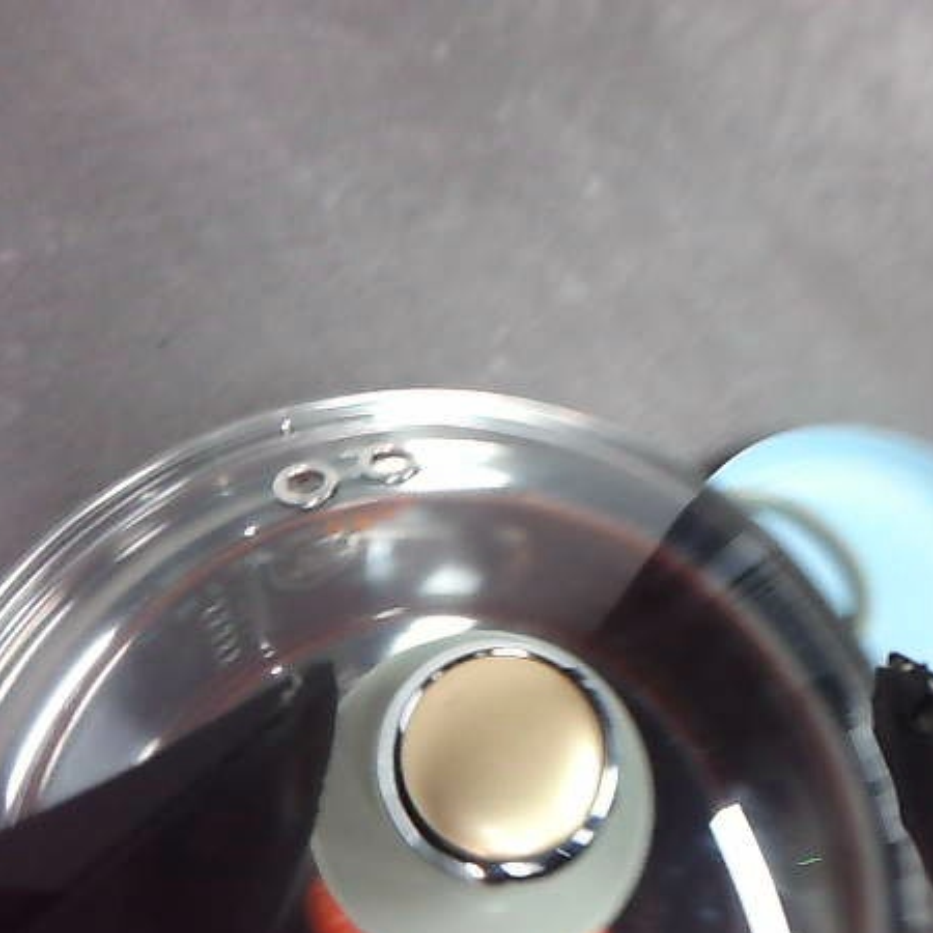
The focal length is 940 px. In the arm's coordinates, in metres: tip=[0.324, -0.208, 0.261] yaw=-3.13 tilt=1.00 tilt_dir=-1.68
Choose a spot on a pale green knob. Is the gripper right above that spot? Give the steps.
Pale green knob: pixel (492, 797)
Where the gripper would land: (556, 814)
Error right in the image ≈ -0.012 m
Error up in the image ≈ 0.002 m
Image right, in the arm's axes = (cos(yaw), sin(yaw)) = (cos(-3.13), sin(-3.13)) = (-1.000, -0.012)
Image up, in the arm's axes = (-sin(yaw), cos(yaw)) = (0.012, -1.000)
Move = error right × image right + error up × image up = -0.012 × (-1.000, -0.012) + 0.002 × (0.012, -1.000) = (0.012, -0.002) m
New position = tip + move = (0.324, -0.208) + (0.012, -0.002) = (0.336, -0.210) m
Length of the move = √(0.012² + (-0.002)²) = 0.012 m
Lined up (within 0.02 m)? 0.012 < 0.02, so yes
